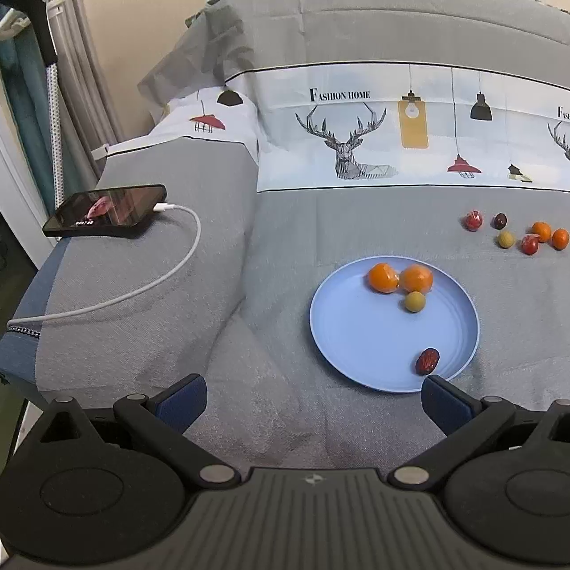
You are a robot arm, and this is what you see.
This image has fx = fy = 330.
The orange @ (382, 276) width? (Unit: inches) approximately 1.6 in
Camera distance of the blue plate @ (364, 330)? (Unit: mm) approximately 387 mm
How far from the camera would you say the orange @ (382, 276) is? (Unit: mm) approximately 410 mm
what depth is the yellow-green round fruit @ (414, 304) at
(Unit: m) approximately 0.389 m
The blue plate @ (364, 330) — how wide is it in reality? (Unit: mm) approximately 200 mm
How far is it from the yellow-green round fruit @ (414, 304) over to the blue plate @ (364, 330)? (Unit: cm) approximately 6.8 cm
